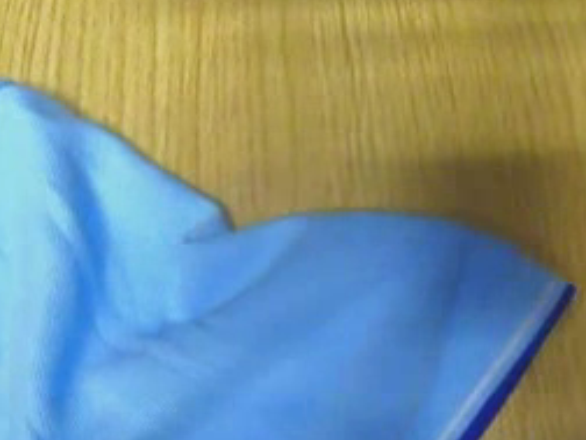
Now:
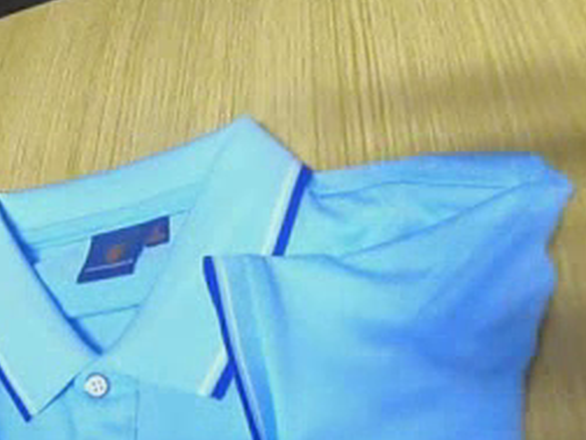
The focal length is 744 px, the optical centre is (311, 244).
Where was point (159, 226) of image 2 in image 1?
out of view
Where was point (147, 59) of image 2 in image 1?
out of view
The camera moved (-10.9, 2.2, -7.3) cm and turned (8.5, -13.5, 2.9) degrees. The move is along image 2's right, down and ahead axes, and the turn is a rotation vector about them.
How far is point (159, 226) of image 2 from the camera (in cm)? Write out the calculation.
In image 1: out of view, so can't triangulate
Depth ≈ 29.9 cm
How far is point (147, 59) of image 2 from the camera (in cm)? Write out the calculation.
In image 1: out of view, so can't triangulate
Depth ≈ 35.8 cm
